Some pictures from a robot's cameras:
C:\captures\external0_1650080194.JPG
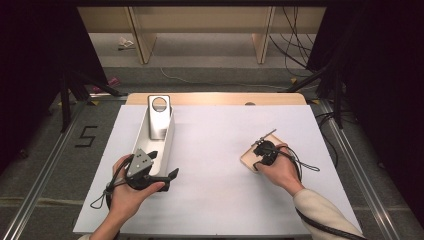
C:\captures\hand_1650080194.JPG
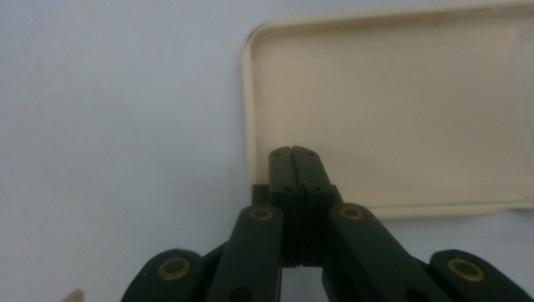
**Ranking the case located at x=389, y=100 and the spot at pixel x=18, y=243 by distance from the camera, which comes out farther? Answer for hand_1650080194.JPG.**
the spot at pixel x=18, y=243

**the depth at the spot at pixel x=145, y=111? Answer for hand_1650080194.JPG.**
12.4 centimetres

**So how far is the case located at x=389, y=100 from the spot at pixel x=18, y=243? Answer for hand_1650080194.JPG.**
16.8 centimetres

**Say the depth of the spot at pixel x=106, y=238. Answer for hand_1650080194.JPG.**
12.1 centimetres

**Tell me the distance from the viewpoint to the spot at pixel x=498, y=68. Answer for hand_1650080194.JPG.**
11.3 centimetres

